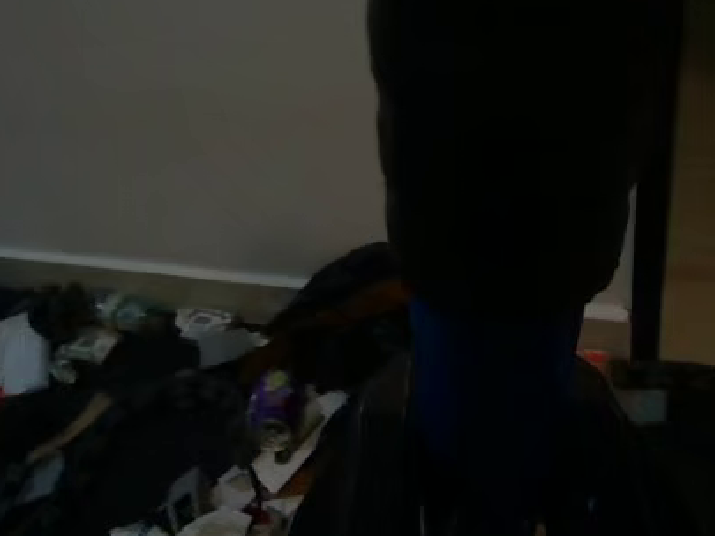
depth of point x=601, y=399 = 8 centimetres
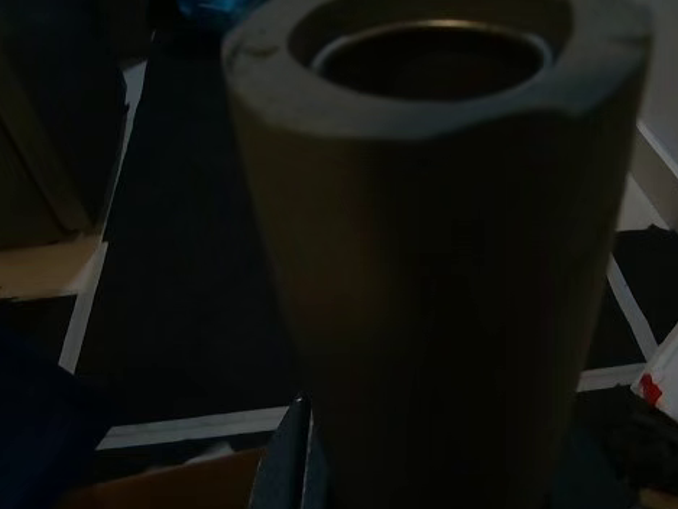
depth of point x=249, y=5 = 150 centimetres
